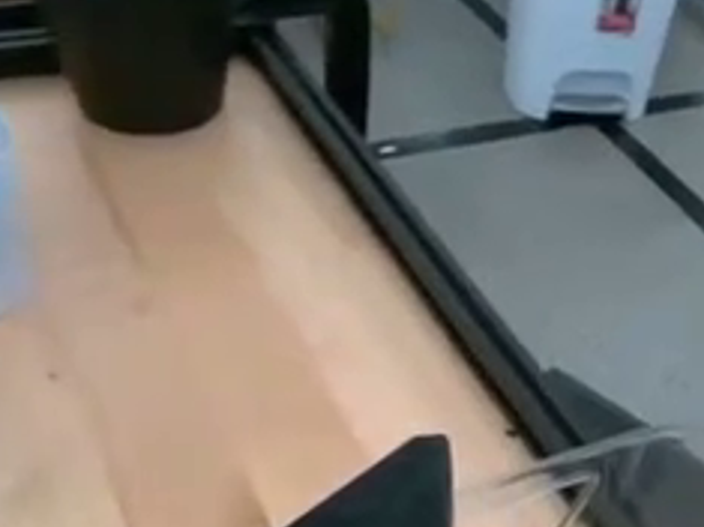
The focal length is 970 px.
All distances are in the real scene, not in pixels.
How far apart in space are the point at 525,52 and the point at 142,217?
184.7cm

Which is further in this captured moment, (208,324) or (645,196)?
(645,196)

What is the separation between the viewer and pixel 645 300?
5.873 feet

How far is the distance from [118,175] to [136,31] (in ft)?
0.254

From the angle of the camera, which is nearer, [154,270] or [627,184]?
[154,270]

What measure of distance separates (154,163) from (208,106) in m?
0.054

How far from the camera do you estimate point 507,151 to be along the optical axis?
7.245 feet

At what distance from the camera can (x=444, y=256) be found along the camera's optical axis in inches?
19.29

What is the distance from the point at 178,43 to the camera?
0.570 meters

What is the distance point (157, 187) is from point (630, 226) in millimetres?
1576

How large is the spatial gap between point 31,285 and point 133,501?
14.3 centimetres

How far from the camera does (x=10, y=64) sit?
0.649 metres

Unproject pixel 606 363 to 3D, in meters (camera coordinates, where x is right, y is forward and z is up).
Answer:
(0.445, 1.655, -0.176)

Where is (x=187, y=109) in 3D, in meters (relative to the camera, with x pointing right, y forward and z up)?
(-0.089, 0.604, 0.088)

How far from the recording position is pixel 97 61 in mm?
575

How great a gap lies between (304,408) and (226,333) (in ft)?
0.200

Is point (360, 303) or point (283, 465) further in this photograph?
point (360, 303)

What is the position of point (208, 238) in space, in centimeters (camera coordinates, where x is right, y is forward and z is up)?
(-7.0, 53.5, 1.2)

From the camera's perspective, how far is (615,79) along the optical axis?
2.251 metres

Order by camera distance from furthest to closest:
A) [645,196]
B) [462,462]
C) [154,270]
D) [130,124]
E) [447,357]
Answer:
1. [645,196]
2. [130,124]
3. [154,270]
4. [447,357]
5. [462,462]

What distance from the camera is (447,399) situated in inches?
17.44

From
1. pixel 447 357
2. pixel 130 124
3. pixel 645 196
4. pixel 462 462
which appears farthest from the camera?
pixel 645 196

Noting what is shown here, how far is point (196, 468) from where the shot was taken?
0.413 m
